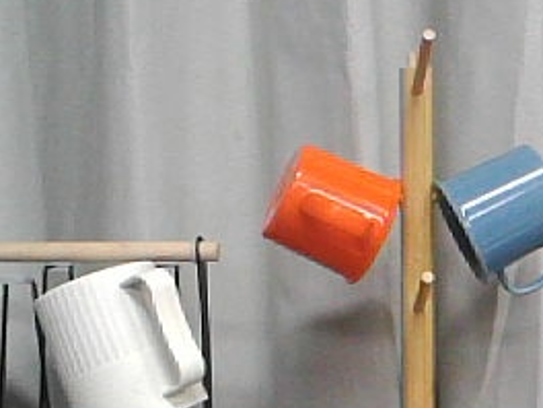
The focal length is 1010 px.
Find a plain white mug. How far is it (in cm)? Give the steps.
Position in the image: (126, 361)
Endpoints: (55, 374), (187, 321)
Apparent size = √((187 - 55)² + (374 - 321)²) = 142 px
True size ≈ 8.7 cm
Depth = focal length × true size / apparent size = 1010 × 8.7 / 142 = 61.9 cm
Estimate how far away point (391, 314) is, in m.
0.784
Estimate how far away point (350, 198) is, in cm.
64.4
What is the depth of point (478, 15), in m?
0.757
